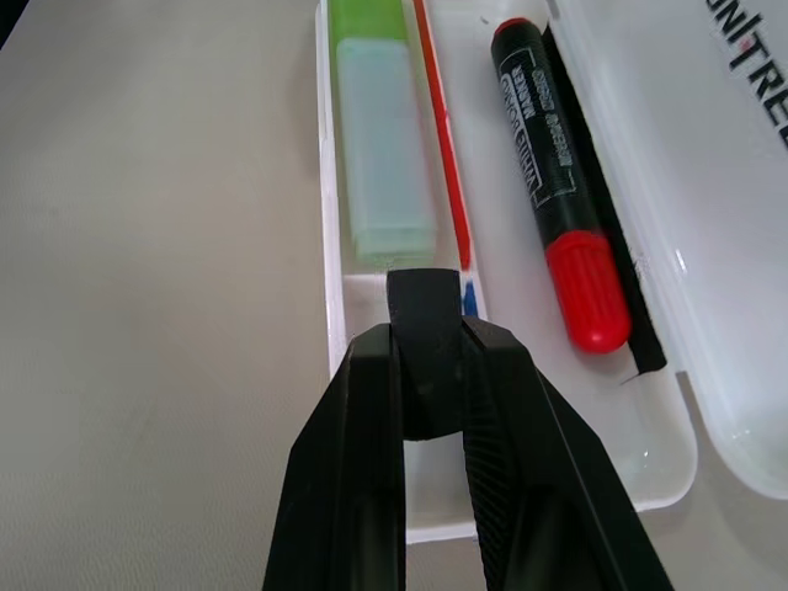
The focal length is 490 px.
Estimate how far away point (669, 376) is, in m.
0.129
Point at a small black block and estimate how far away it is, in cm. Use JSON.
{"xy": [426, 302], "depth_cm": 9.4}
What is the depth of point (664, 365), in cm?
13.0
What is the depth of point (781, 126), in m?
0.106
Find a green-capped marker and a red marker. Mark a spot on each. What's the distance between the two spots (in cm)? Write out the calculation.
Green-capped marker: at (383, 136), depth ≈ 15.3 cm
Red marker: at (562, 184), depth ≈ 15.0 cm
Gap in the image plane ≈ 5.8 cm
Depth gap = 15.3 − 15.0 = 0.3 cm
Straight-line distance = √(gap in the image plane² + depth gap²) = √(5.8² + 0.3²) = 5.8 cm
